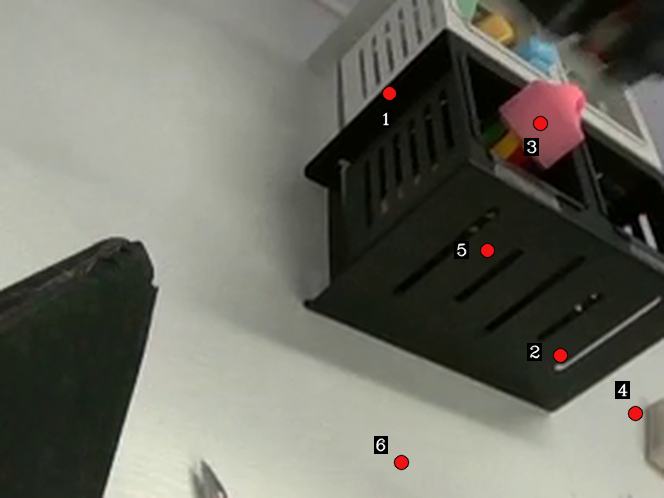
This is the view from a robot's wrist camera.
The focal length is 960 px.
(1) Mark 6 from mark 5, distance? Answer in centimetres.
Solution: ~11.3 cm
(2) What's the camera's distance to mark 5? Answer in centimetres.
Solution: That's 47.6 cm.
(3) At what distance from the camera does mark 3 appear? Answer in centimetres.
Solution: The depth is 48.4 cm.
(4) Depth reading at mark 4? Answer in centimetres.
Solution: Around 65.3 cm.
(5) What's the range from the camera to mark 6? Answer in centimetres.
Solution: Looks like 48.4 cm.
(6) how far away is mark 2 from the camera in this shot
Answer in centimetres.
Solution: Estimated at 54.5 cm.
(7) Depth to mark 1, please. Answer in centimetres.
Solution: About 52.5 cm from the camera.
